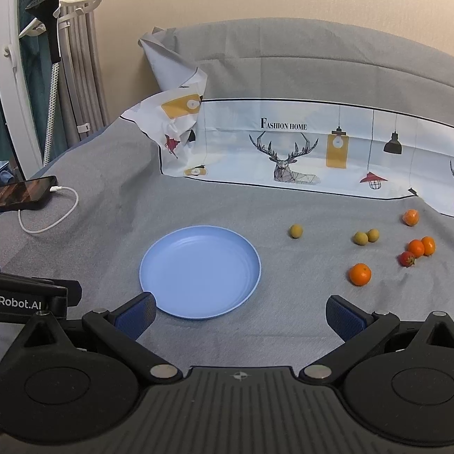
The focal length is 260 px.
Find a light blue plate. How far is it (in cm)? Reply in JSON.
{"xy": [200, 271], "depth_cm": 42.7}
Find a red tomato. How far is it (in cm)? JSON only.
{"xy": [407, 259], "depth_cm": 42.2}
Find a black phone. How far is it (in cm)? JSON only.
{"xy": [29, 194], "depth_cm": 31.3}
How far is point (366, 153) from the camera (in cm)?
64.6
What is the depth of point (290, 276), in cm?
42.4
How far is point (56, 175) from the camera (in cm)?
37.1
